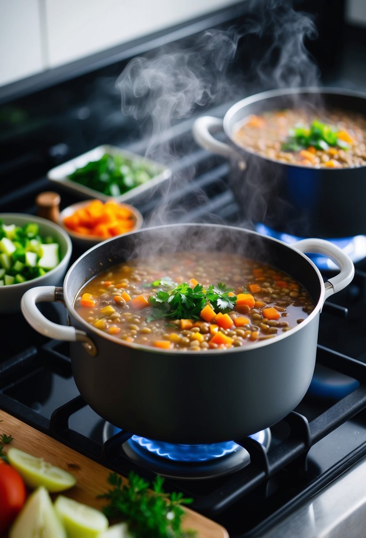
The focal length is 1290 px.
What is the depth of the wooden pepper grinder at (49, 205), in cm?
133.6
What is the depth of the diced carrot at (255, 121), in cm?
139.0
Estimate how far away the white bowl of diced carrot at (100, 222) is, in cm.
133.5
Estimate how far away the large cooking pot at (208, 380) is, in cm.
100.6
